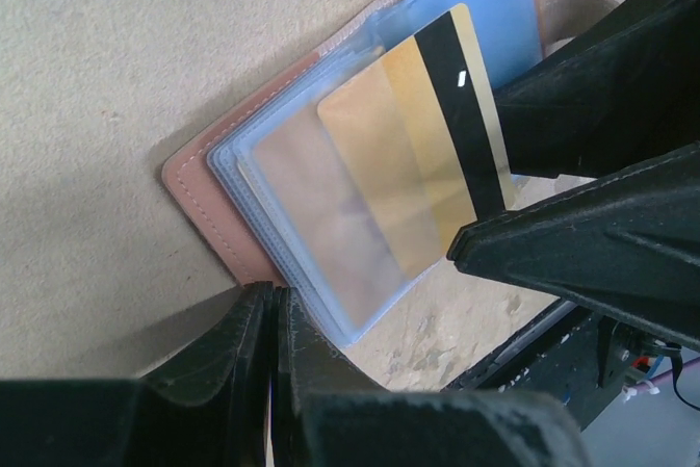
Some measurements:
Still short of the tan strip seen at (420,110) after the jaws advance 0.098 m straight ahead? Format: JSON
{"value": false}
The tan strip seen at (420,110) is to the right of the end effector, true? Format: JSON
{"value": true}
